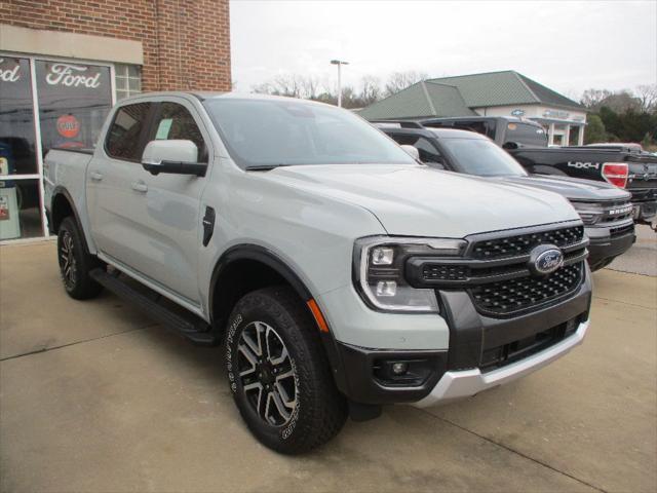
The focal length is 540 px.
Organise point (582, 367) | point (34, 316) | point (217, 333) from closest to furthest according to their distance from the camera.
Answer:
point (217, 333)
point (582, 367)
point (34, 316)

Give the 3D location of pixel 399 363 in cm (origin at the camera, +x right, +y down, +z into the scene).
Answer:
(30, 49, 227)

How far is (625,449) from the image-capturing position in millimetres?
2973

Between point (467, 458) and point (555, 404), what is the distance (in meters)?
0.96

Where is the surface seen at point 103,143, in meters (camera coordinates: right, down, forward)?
(-1.94, -0.89, 4.68)

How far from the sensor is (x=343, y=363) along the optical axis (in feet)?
7.43

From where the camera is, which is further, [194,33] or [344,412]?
[194,33]

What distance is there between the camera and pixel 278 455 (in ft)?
9.13

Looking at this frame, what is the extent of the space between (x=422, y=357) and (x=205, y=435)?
1.41m

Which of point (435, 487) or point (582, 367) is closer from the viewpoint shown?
point (435, 487)

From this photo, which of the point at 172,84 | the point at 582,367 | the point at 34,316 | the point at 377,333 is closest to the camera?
the point at 377,333

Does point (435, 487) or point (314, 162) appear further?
point (314, 162)

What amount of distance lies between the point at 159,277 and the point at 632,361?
360 cm

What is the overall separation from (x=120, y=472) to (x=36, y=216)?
6850 mm

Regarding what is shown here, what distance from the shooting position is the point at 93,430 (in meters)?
2.99

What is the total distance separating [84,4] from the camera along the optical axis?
8070 mm

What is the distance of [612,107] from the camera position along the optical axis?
67375 millimetres

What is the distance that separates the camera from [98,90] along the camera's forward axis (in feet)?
28.1

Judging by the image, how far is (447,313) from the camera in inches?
88.0

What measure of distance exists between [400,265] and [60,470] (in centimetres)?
194

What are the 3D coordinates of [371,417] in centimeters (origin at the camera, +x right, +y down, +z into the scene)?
(19, 78, 247)

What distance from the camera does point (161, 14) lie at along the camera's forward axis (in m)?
8.80

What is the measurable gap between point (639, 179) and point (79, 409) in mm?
7139
